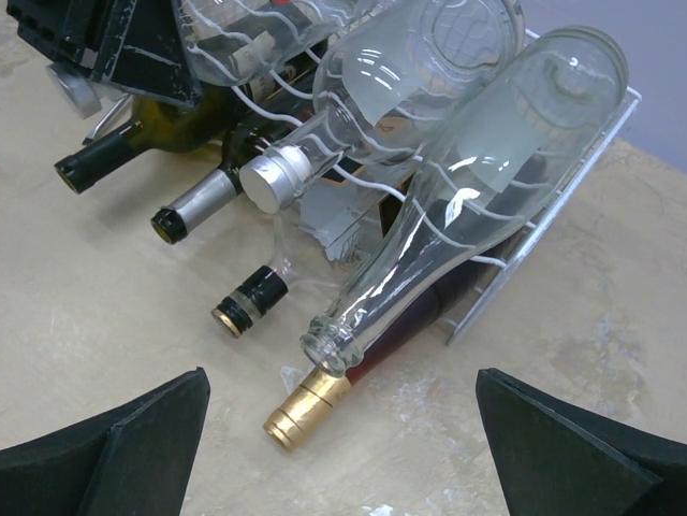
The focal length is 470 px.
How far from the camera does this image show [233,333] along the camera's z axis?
335 mm

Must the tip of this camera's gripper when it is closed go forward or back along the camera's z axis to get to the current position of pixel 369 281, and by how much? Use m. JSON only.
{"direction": "forward", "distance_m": 0.104}

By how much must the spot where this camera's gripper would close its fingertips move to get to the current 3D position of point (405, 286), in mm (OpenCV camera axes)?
(33, -23, 102)

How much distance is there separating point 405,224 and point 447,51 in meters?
0.125

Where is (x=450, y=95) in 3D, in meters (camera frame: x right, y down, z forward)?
(0.070, -0.107, 0.305)

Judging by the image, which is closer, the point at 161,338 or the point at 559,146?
the point at 559,146

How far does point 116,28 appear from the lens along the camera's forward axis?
24.3cm

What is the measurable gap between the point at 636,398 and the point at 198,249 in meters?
0.404

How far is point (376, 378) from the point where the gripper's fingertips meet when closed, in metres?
0.242

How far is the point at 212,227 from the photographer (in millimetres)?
431

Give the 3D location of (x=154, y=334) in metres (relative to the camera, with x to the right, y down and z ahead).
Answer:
(-0.153, 0.062, 0.377)

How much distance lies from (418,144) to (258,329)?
0.197m

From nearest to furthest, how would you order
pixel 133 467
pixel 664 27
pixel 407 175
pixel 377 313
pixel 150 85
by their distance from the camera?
pixel 133 467 → pixel 377 313 → pixel 150 85 → pixel 407 175 → pixel 664 27

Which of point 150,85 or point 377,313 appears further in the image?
point 150,85

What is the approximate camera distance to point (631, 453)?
7.2cm

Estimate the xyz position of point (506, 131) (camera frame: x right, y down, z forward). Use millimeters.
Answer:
(101, -78, 287)

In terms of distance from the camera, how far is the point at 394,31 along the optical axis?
30.7 centimetres

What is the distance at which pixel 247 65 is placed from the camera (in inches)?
15.01

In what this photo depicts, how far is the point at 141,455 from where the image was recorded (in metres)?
0.097

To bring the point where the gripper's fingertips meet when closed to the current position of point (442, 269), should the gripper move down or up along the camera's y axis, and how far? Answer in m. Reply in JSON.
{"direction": "up", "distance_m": 0.031}

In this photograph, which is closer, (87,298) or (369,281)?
(369,281)

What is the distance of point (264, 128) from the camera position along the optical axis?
404mm

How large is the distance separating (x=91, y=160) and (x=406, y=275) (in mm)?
289

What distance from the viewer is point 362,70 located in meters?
0.299

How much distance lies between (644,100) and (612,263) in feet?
0.662

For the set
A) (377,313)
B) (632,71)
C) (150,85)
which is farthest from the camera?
(632,71)

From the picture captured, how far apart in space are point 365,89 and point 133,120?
0.737 feet
